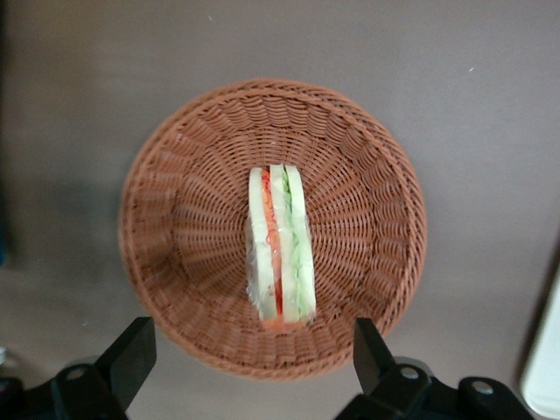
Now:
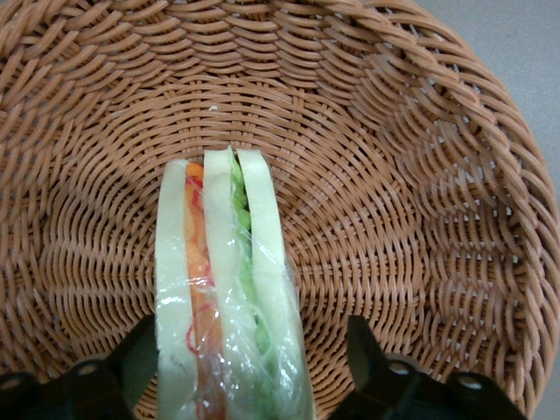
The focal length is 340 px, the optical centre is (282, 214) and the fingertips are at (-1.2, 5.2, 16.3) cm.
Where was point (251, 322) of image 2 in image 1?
[291, 235]
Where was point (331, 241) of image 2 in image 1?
[326, 212]
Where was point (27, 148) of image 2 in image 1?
[177, 156]
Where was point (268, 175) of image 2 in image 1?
[299, 178]
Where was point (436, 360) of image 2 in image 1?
[375, 279]
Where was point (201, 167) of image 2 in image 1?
[268, 172]
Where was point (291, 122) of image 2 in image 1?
[311, 153]
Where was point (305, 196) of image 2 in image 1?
[315, 189]
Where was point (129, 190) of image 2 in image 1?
[227, 180]
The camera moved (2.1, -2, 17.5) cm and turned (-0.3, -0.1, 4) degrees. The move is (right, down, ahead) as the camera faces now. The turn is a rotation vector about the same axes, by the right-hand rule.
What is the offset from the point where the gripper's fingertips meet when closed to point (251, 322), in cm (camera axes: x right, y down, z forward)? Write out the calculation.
Match in image 1: (291, 235)
Lens distortion: small
Without the rotation = (291, 235) rotated by (0.3, 0.1, -4) degrees = (293, 233)
Parallax in y = 233 − 322 = -89 px
Pixels from centre = 233 − 214 = 19 px
Depth = (focal length × move down − pixels from centre × move ahead) ÷ parallax = (340 × (-2) − 19 × 17.5) ÷ (-89) = (-680 − 332.5) ÷ (-89) = -1012.5 ÷ (-89) = 11.4 cm
Right of the camera = (x − centre x) × depth ÷ focal length = (251 − 282) × 11.4 ÷ 340 = -1.0 cm
Down from the camera = (y − centre y) × depth ÷ focal length = (322 − 214) × 11.4 ÷ 340 = 3.6 cm
Offset = (right, down, depth) − fingertips = (-1.0, 3.6, 11.4) − (-1.2, 5.2, 16.3) = (0.2, -1.6, -4.9) cm
Would closing now pinch that exact spot? no
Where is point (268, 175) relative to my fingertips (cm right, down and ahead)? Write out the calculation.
Match in image 1: (299, 178)
Lens distortion: small
Without the rotation = (299, 178) rotated by (0.3, 0.1, -4) degrees = (297, 175)
Parallax in x = 297 − 268 = 29 px
Pixels from centre = 297 − 282 = 15 px
Depth = (focal length × move right − pixels from centre × move ahead) ÷ parallax = (340 × 2.1 − 15 × 17.5) ÷ 29 = (714 − 262.5) ÷ 29 = 451.5 ÷ 29 = 15.6 cm
Right of the camera = (x − centre x) × depth ÷ focal length = (268 − 282) × 15.6 ÷ 340 = -0.6 cm
Down from the camera = (y − centre y) × depth ÷ focal length = (175 − 214) × 15.6 ÷ 340 = -1.8 cm
Offset = (right, down, depth) − fingertips = (-0.6, -1.8, 15.6) − (-1.2, 5.2, 16.3) = (0.6, -7.0, -0.7) cm
Would closing now pinch that exact spot? no
